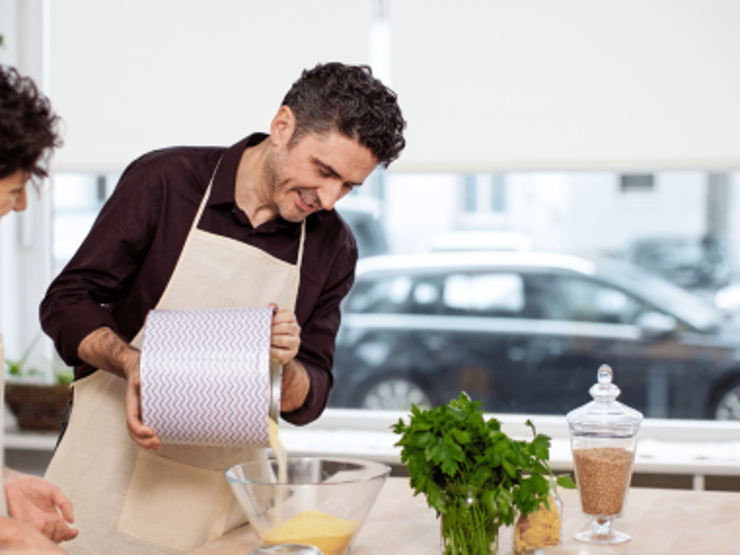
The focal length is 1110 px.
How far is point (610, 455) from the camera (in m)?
1.791
